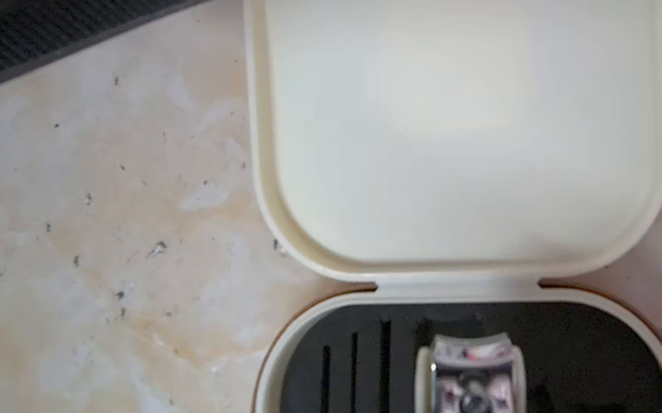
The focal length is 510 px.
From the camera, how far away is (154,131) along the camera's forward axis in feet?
0.620

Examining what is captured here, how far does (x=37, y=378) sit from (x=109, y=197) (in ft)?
0.191

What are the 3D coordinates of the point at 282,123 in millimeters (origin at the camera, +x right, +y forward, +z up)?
(-11, 147, 21)

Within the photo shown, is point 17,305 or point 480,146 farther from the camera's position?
point 17,305

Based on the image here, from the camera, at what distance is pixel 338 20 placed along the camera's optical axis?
0.440 feet

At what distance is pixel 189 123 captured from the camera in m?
0.184

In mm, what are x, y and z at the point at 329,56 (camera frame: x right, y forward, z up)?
(1, 137, 37)

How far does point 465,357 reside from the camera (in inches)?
3.45

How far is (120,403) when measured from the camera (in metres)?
0.184

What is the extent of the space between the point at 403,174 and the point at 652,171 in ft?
0.215

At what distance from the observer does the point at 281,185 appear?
0.495ft

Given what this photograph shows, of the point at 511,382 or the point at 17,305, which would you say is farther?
the point at 17,305

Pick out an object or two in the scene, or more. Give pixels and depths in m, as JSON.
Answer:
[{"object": "silver clipper", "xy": [471, 388], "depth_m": 0.085}]

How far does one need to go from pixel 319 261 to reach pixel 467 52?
2.59 inches

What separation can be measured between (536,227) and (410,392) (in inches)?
2.00

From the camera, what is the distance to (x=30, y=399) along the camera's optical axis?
197 millimetres

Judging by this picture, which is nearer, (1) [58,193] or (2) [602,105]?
(2) [602,105]

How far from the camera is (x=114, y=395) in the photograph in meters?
0.185
